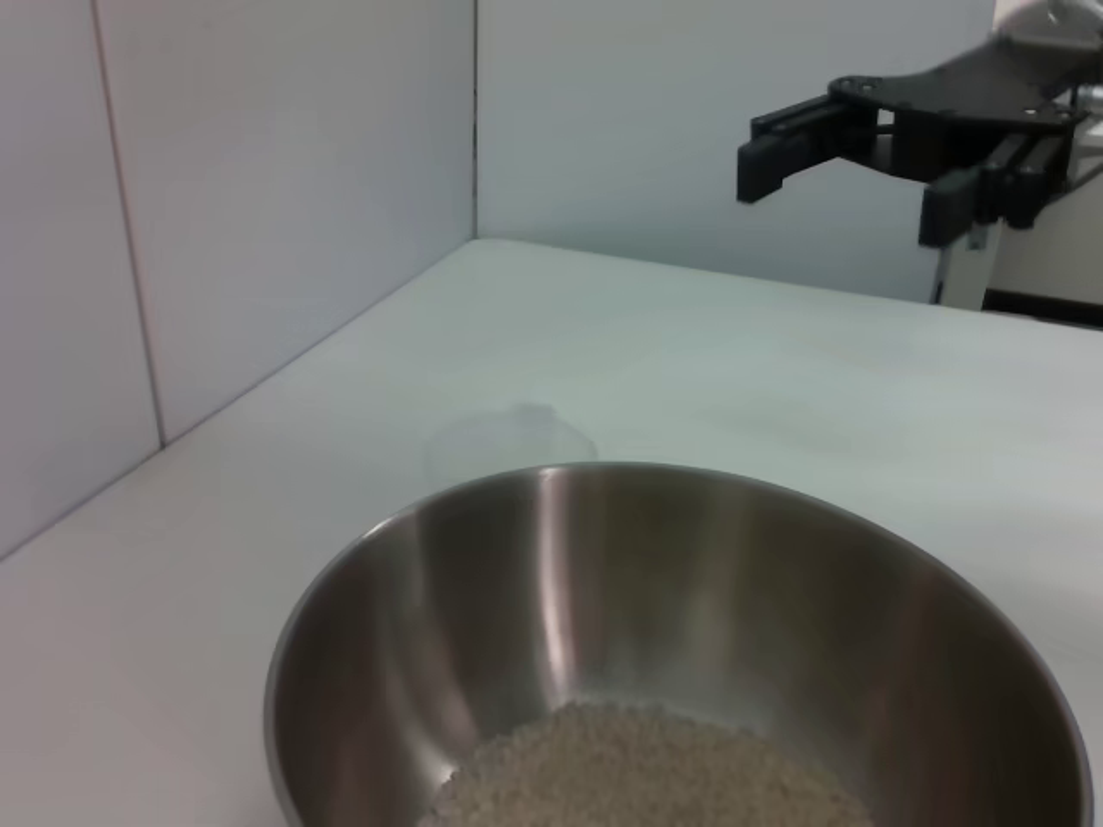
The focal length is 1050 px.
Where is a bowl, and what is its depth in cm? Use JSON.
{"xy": [733, 602], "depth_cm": 39.1}
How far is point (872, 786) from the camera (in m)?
0.351
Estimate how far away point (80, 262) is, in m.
0.483
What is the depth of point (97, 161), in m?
0.480
